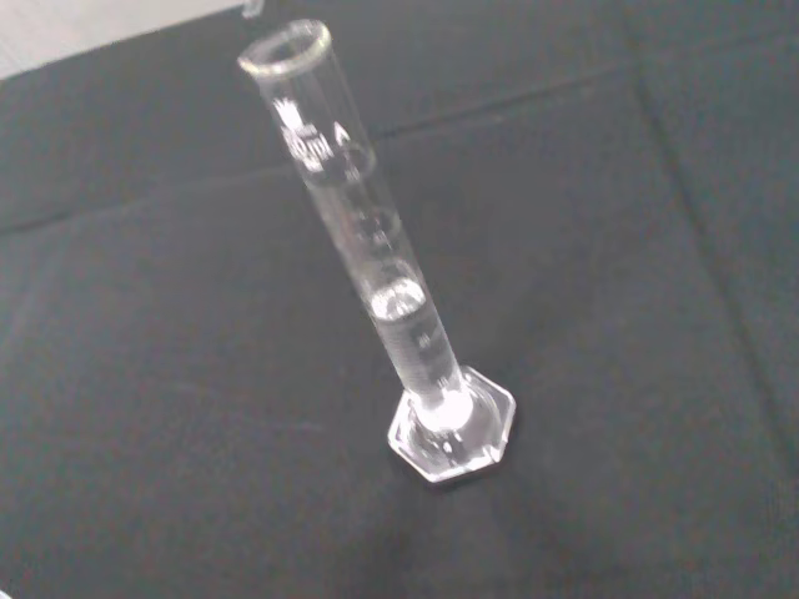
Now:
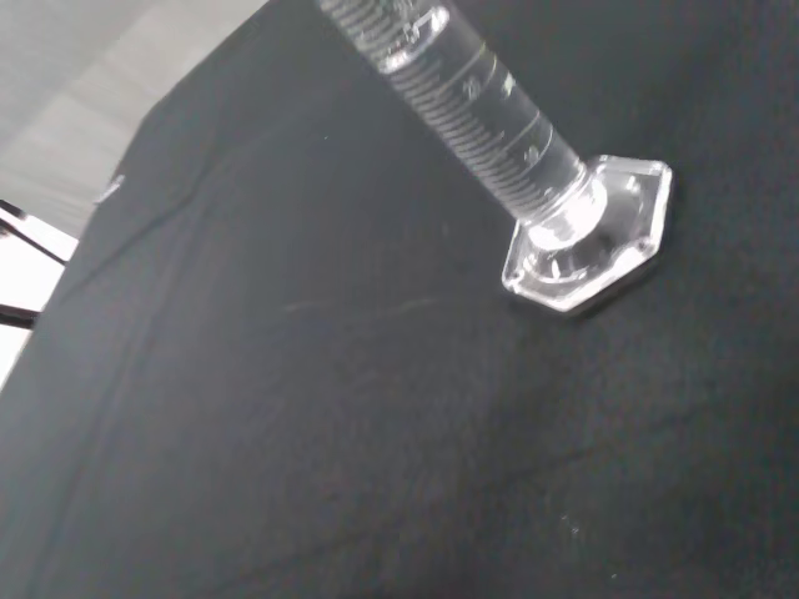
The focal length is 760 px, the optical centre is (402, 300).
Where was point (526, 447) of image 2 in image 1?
[388, 579]
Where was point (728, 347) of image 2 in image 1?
[533, 546]
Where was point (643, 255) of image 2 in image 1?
[490, 459]
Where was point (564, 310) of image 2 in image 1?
[431, 481]
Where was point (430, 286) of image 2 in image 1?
[321, 417]
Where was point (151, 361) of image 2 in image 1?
[9, 383]
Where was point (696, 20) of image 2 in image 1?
[548, 285]
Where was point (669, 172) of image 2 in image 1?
[516, 403]
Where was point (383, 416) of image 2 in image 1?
[270, 519]
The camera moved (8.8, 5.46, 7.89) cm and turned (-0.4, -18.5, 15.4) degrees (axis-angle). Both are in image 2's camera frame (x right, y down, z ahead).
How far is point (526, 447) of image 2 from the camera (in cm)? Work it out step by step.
In image 1: (388, 579)
Lens distortion: small
With the camera's turn undone = (388, 579) rotated by (0.4, 18.5, -15.4) degrees = (718, 550)
Parallax in x = 718 - 526 = 192 px
Pixels from centre = 718 - 402 = 316 px
Depth = (focal length * move right - pixels from centre * move ahead) / parallax = (760 * 8.8 - 316 * 7.89) / 192 = (6688 - 2493.24) / 192 = 4194.76 / 192 = 21.8 cm
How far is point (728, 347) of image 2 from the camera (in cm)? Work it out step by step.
In image 1: (533, 546)
Lens distortion: small
With the camera's turn undone = (533, 546) rotated by (0.4, 18.5, -15.4) degrees = (880, 488)
Parallax in x = 880 - 728 = 152 px
Pixels from centre = 880 - 402 = 478 px
Depth = (focal length * move right - pixels from centre * move ahead) / parallax = (760 * 8.8 - 478 * 7.89) / 152 = (6688 - 3771.42) / 152 = 2916.58 / 152 = 19.2 cm
